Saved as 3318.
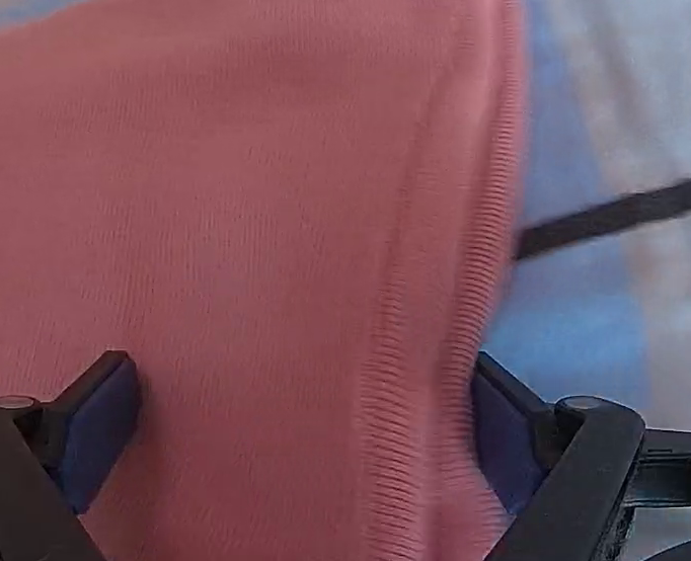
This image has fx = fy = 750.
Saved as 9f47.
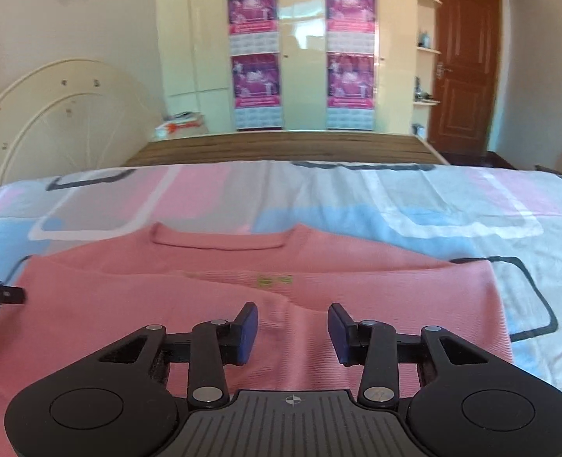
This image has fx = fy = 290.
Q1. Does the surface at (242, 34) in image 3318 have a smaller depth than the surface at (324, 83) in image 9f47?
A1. yes

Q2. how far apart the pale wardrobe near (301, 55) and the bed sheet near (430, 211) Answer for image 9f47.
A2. around 211.2 centimetres

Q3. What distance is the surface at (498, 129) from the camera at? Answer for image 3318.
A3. around 15.2 centimetres

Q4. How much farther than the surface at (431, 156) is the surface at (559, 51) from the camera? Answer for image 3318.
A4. around 4.4 centimetres

